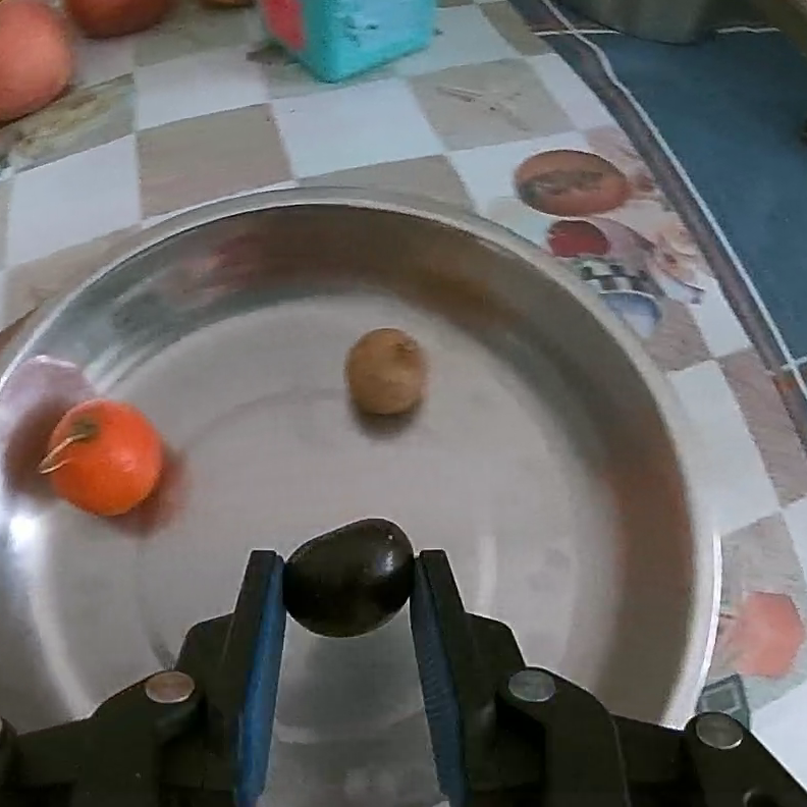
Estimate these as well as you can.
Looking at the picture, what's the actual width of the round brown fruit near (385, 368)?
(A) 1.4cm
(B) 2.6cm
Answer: B
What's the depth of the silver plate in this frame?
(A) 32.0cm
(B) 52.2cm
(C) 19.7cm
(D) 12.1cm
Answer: C
